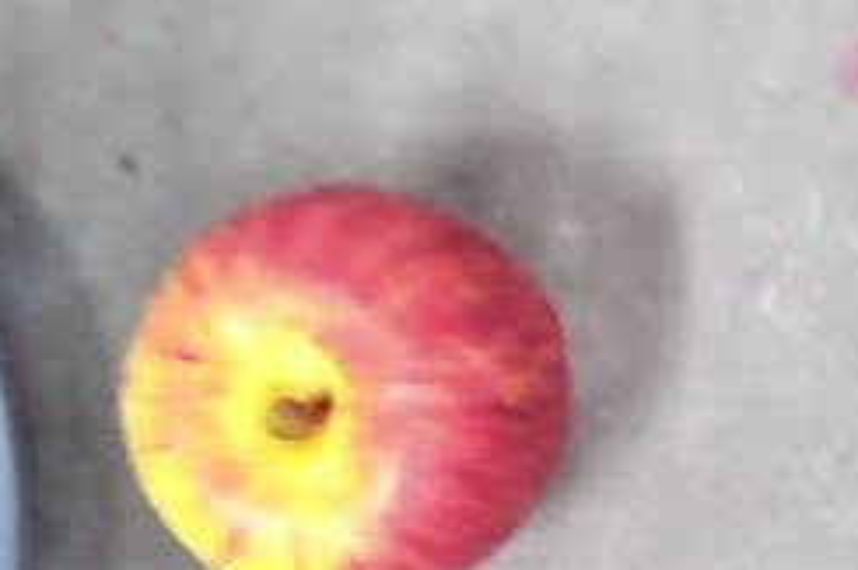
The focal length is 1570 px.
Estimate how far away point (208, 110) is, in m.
0.341
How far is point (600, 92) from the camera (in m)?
0.309
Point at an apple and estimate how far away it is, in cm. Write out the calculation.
Position in the image: (351, 393)
Endpoints: (192, 244), (497, 548)
Size in pixels = √((497 - 192)² + (548 - 244)²) = 431 px
True size ≈ 7.2 cm
Depth = focal length × true size / size in pixels = 1570 × 7.2 / 431 = 26.2 cm
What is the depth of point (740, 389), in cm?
29.2
